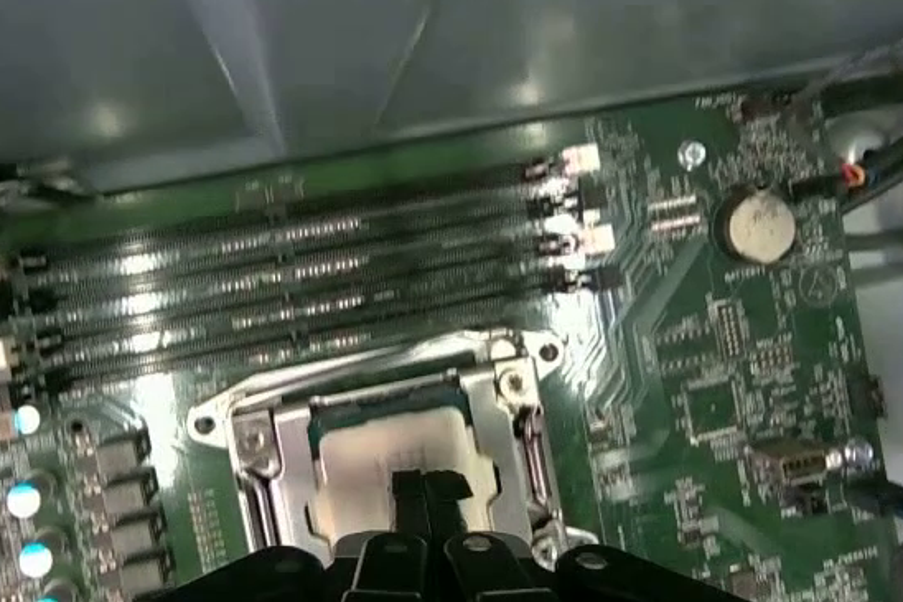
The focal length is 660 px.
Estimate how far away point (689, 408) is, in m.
0.185
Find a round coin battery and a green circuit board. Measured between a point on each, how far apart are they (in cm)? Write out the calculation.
Round coin battery: pixel (758, 223), depth ≈ 18.1 cm
Green circuit board: pixel (717, 373), depth ≈ 18.6 cm
Offset in the image plane ≈ 4.4 cm
Depth offset = 18.6 - 18.1 = 0.5 cm
Distance = sqrt(offset in the image plane^2 + depth offset^2) = sqrt(4.4^2 + 0.5^2) = 4.4 cm
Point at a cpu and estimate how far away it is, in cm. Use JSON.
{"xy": [363, 462], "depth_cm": 16.7}
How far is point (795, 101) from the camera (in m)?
0.188
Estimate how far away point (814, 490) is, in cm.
18.1
